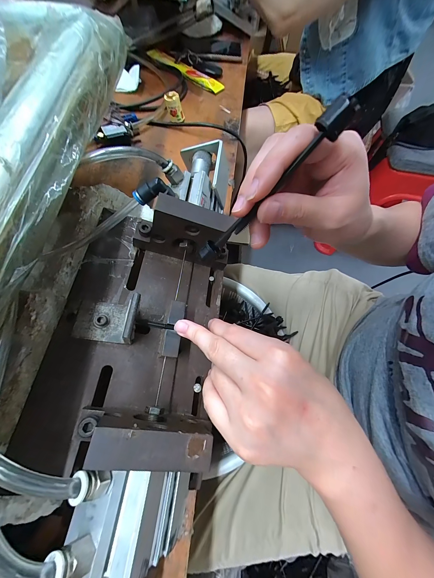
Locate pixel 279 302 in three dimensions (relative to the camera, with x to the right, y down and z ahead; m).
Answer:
(0.125, 0.028, 0.435)

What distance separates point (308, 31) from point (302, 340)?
0.705 m

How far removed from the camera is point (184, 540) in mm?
185

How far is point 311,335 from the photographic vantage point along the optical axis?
398 mm

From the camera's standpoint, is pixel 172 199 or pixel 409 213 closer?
pixel 172 199

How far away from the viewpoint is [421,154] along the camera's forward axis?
73.6 cm

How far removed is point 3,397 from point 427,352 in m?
0.351

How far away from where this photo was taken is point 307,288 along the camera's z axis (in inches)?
16.90

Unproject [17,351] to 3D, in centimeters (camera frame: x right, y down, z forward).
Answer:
(-17.3, 5.4, 18.7)

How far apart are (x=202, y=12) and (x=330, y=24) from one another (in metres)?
0.296

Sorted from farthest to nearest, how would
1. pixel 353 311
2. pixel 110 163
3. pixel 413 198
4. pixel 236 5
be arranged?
pixel 413 198
pixel 236 5
pixel 353 311
pixel 110 163

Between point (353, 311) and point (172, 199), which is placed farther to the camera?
point (353, 311)

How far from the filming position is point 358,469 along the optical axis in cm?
13.3

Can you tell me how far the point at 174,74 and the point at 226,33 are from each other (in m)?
0.247

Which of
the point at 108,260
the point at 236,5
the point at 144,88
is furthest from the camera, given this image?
the point at 236,5

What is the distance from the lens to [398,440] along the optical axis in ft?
0.734

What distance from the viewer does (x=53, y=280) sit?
21.3 centimetres

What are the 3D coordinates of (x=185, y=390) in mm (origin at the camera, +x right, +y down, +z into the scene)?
(-30, 96, 205)

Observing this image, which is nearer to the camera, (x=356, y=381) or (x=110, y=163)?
(x=356, y=381)

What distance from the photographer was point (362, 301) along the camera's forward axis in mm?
392

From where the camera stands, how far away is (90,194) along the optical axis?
255 mm

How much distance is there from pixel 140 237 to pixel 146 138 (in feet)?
0.862

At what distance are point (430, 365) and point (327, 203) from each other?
163 mm
